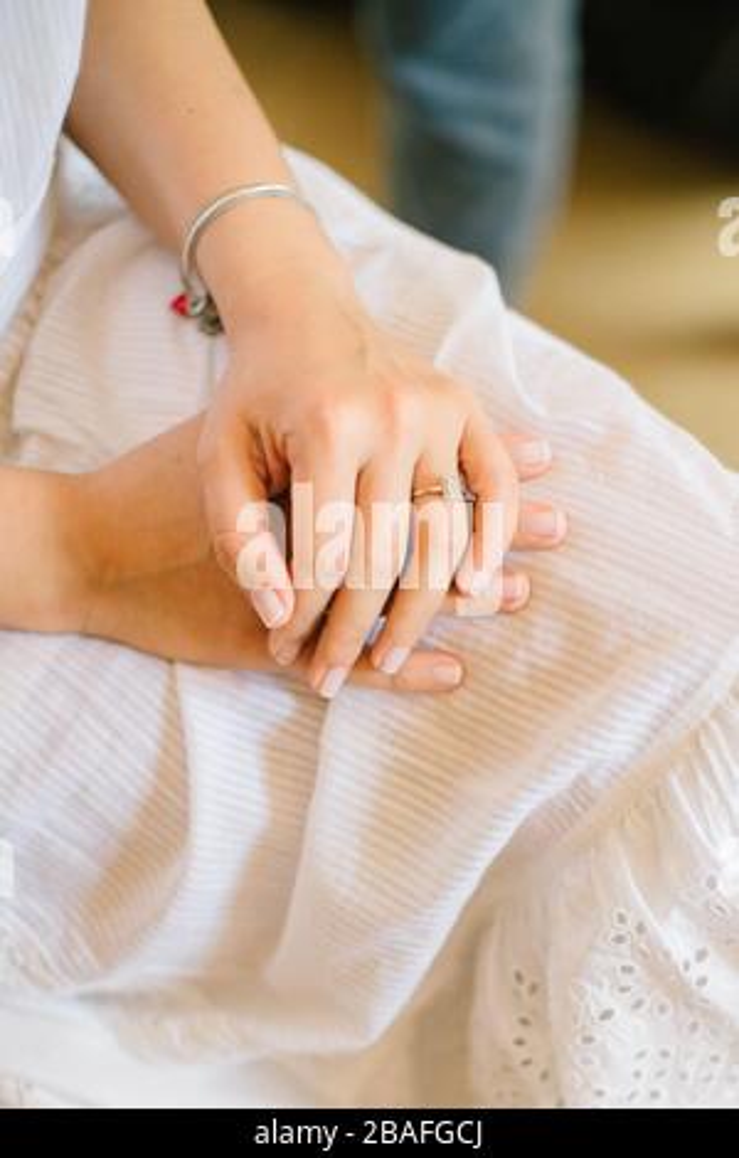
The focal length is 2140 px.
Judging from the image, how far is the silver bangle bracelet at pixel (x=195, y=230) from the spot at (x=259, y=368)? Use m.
0.073 m
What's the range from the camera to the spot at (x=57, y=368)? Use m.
0.731 m
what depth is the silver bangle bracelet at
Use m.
0.728 m
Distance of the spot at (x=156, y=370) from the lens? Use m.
0.725 m
